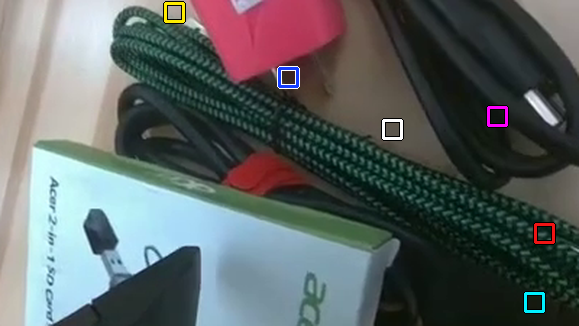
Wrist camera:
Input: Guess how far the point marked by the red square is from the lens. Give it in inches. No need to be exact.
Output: 4 inches
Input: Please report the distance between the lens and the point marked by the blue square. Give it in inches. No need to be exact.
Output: 6 inches
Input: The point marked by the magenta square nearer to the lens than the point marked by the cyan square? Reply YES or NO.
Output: NO
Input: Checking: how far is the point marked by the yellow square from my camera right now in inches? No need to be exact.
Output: 7 inches
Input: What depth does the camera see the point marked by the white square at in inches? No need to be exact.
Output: 6 inches
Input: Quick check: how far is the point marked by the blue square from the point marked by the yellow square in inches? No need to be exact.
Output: 2 inches
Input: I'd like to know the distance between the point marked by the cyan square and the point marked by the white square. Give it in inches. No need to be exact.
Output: 3 inches
